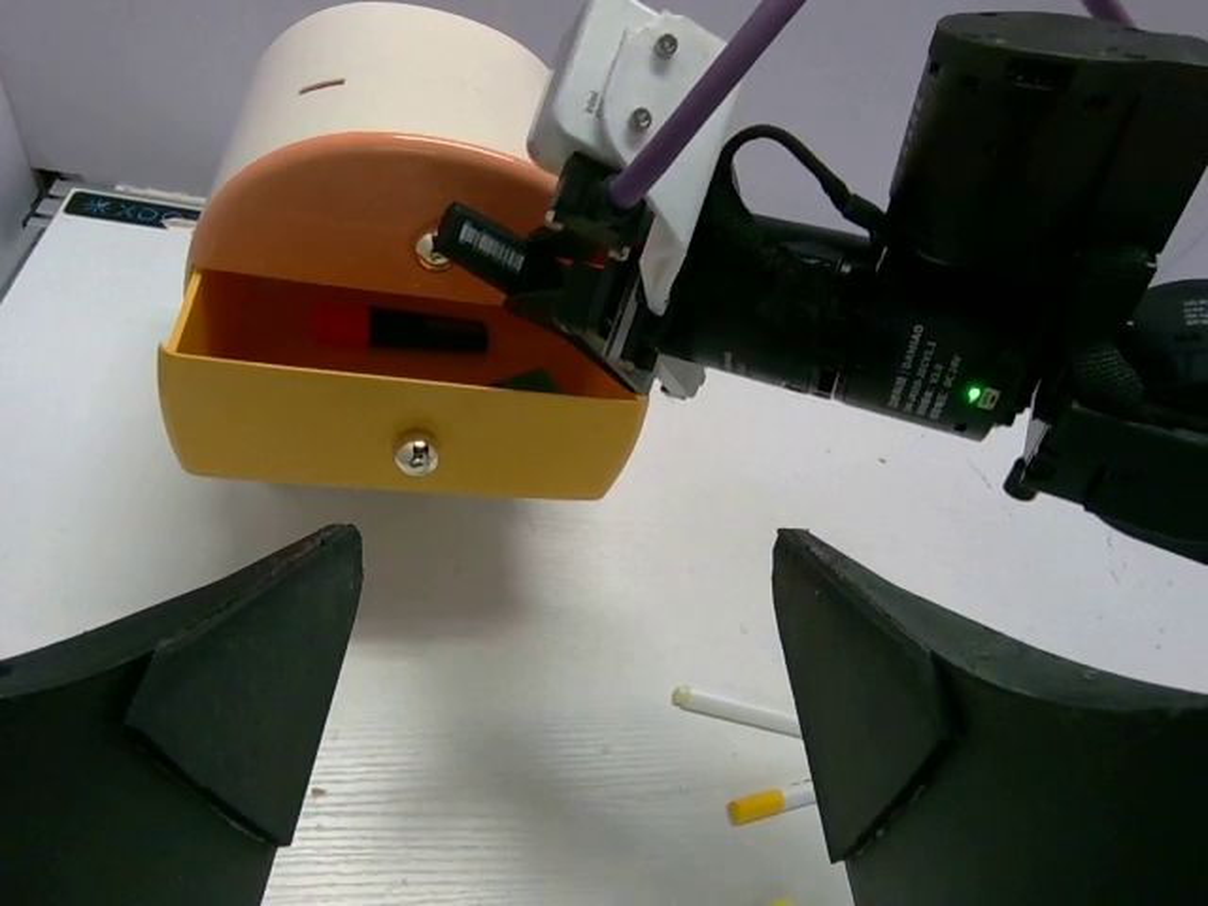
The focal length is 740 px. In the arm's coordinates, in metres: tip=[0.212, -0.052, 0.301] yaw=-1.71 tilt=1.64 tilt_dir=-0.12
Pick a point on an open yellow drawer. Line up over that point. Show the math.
Open yellow drawer: at (380, 444)
Going straight down, the gripper lands at: (401, 895)
Gap right in the picture ~ -0.053 m
Gap up in the picture ~ 0.159 m
Picture right, in the arm's axes = (cos(yaw), sin(yaw)) = (cos(-1.71), sin(-1.71)) = (-0.139, -0.990)
Picture up, in the arm's axes = (-sin(yaw), cos(yaw)) = (0.990, -0.139)
Move = gap right * picture right + gap up * picture up = -0.053 * (-0.139, -0.990) + 0.159 * (0.990, -0.139) = (0.165, 0.030) m
Target = tip + move = (0.212, -0.052) + (0.165, 0.030) = (0.377, -0.022) m
Length of the move = sqrt(0.165**2 + 0.030**2) = 0.168 m
Lined up before moving (within 0.02 m)? 0.168 >= 0.02, so no
